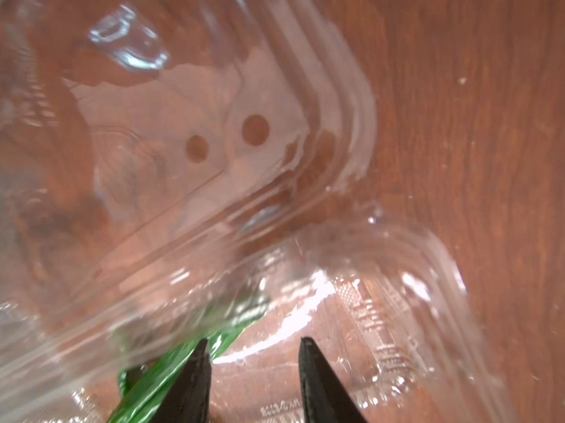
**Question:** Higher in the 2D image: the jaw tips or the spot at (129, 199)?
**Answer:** The spot at (129, 199).

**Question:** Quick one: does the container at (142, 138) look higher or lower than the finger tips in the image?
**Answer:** Higher.

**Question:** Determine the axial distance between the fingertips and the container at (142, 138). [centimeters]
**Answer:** Approximately 4.2 centimeters.

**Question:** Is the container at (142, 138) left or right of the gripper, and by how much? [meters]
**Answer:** Left by 0.051 meters.

